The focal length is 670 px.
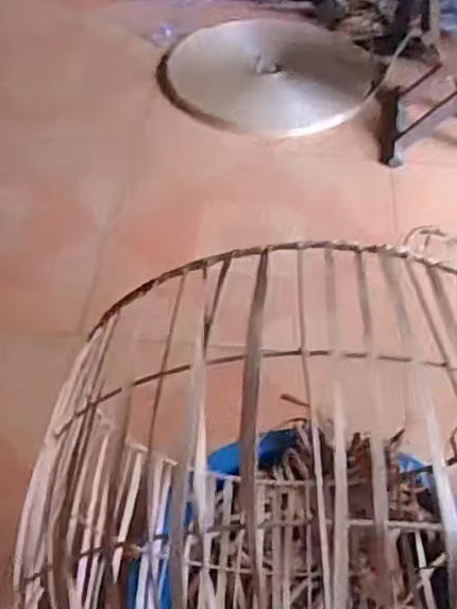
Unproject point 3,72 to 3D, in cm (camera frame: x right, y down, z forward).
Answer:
(-57.2, -58.3, 178.9)

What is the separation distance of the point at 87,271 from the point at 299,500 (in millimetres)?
706

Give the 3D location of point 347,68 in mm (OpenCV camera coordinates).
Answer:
(292, -575, 1729)

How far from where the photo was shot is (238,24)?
1.814m

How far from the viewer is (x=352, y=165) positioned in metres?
1.610

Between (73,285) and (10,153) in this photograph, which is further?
(10,153)

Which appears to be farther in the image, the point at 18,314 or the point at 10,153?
the point at 10,153

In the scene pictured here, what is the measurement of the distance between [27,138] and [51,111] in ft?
0.398

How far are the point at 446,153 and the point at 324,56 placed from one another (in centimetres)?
41.3

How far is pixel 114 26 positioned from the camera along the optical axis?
1999mm

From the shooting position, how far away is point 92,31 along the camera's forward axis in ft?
6.403

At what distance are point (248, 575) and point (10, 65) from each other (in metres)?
1.479

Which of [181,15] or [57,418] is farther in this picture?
[181,15]

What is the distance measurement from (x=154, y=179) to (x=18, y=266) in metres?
0.360

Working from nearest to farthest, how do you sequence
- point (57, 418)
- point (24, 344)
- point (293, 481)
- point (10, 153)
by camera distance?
point (57, 418) → point (293, 481) → point (24, 344) → point (10, 153)

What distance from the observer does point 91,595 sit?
0.709 m

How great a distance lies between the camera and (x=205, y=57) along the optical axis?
185.3cm

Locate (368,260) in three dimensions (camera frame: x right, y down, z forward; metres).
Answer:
(0.109, -0.033, 0.530)

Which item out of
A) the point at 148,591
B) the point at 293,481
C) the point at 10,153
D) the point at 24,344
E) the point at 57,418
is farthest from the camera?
the point at 10,153

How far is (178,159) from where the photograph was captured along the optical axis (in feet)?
5.141

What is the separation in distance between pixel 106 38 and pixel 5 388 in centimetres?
112.3

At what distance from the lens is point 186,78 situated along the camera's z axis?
188.3 centimetres

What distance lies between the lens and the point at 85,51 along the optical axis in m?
1.866
